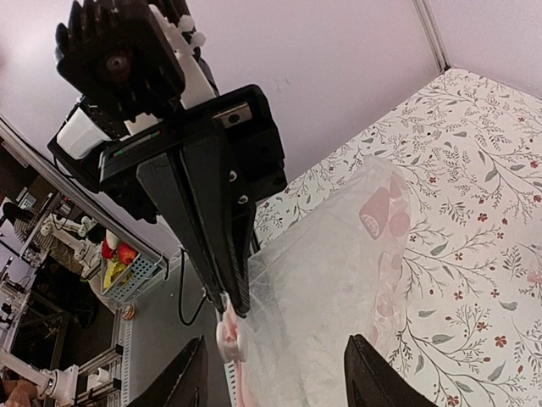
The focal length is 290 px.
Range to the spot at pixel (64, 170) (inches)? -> Looks like 24.3 in.
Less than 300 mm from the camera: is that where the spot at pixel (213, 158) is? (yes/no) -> yes
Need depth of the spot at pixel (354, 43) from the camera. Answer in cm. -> 61.9 cm, roughly.
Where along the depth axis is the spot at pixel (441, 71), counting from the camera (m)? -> Roughly 0.700 m.
